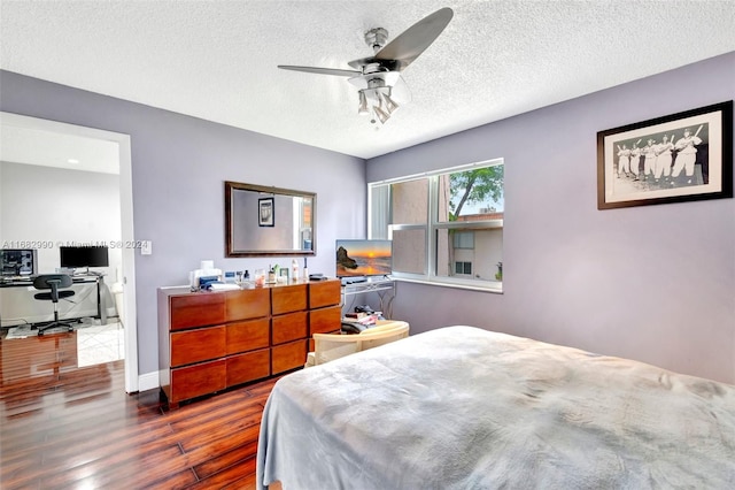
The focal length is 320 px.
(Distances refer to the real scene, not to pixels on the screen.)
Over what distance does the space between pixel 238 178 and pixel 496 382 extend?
10.0 feet

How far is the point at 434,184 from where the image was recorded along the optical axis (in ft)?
12.8

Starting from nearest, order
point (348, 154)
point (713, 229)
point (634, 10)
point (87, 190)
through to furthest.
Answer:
point (634, 10)
point (713, 229)
point (348, 154)
point (87, 190)

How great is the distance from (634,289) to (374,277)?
2603mm

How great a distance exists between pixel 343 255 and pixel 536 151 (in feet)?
7.65

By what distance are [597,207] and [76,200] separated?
23.2 feet

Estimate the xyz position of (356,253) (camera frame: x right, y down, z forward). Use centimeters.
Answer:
(-14, 11, 396)

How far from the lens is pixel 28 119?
233cm

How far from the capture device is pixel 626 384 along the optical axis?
136 centimetres

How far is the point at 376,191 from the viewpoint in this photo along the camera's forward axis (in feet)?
15.1

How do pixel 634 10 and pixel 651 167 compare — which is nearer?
pixel 634 10

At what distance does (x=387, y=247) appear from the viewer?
13.4 feet

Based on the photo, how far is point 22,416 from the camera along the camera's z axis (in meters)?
2.31

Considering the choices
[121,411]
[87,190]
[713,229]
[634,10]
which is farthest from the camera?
[87,190]

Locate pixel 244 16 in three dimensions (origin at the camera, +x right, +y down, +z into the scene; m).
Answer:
(-0.66, -1.23, 1.70)

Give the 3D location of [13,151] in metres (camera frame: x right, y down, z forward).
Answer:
(-4.61, -1.22, 4.10)

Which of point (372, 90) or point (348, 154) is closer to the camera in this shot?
point (372, 90)

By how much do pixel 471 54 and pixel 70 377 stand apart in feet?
14.4

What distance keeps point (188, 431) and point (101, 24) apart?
256 centimetres

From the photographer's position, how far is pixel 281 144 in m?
3.68

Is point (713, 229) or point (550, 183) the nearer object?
point (713, 229)

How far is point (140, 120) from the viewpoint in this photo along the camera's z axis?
9.07 feet

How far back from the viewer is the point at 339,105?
278cm
